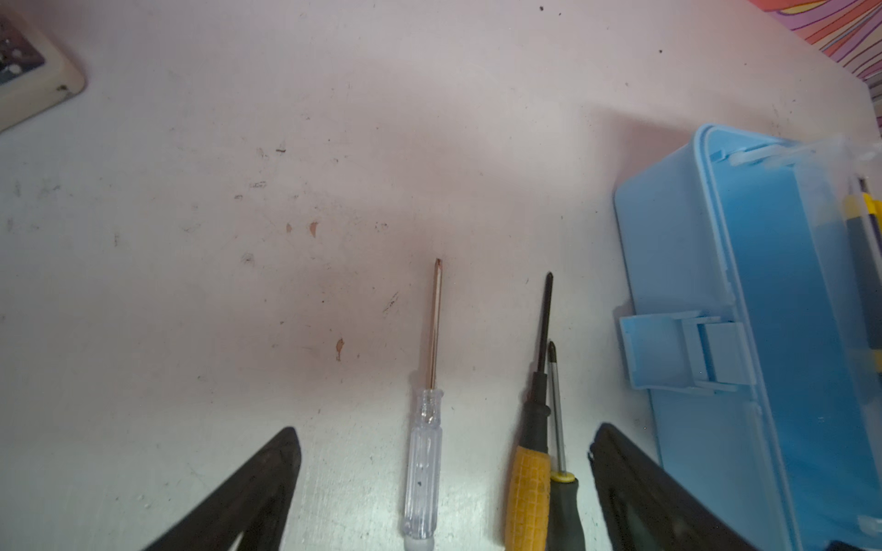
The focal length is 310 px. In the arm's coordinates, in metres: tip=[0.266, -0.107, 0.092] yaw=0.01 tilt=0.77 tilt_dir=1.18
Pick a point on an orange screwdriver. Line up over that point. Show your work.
Orange screwdriver: pixel (527, 491)
Where the gripper would land: (386, 404)
Offset right in the picture ~ 0.078 m
Offset up in the picture ~ -0.045 m
Picture right, in the arm's axes = (cos(yaw), sin(yaw)) = (cos(0.01), sin(0.01)) = (1.000, 0.010)
Picture up, in the arm's axes = (-sin(yaw), cos(yaw)) = (-0.010, 1.000)
Move = offset right * picture right + offset up * picture up = 0.078 * (1.000, 0.010) + (-0.045) * (-0.010, 1.000) = (0.078, -0.044) m
Goal = tip + move = (0.266, -0.107) + (0.078, -0.044) = (0.344, -0.151) m
Length of the move = sqrt(0.078**2 + (-0.044)**2) = 0.090 m
Lined up before the move (within 0.02 m)? 0.090 >= 0.02, so no
